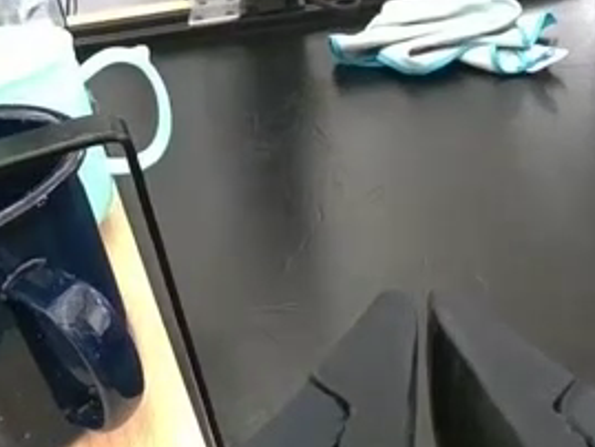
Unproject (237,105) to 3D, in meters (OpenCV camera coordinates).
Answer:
(-0.045, -0.092, 0.556)

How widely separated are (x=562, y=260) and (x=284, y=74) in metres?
0.320

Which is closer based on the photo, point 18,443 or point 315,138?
point 18,443

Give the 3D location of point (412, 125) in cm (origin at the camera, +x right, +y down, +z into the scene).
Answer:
(8.0, -6.8, 48.8)

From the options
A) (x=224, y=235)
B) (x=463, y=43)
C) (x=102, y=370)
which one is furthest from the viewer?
(x=463, y=43)

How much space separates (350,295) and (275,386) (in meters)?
0.064

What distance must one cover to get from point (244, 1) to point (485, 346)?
68.2 cm

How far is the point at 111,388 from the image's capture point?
18.7cm

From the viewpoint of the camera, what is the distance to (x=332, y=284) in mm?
360

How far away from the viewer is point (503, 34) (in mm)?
573

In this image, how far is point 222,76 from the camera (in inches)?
23.98

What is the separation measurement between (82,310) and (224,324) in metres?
0.169

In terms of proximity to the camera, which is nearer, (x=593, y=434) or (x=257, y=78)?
(x=593, y=434)

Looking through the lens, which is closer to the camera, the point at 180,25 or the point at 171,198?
the point at 171,198

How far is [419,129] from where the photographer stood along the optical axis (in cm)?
48.4

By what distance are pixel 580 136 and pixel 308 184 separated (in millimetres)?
177

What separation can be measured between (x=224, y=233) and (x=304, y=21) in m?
0.351

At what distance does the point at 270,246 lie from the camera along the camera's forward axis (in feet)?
1.292

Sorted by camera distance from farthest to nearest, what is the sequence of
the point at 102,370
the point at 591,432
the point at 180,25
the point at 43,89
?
the point at 180,25
the point at 43,89
the point at 102,370
the point at 591,432

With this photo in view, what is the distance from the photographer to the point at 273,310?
1.145ft

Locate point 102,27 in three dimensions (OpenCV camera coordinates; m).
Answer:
(-0.199, -0.202, 0.749)

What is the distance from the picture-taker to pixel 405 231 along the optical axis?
38.7 cm

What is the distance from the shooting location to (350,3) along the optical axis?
2.307 ft
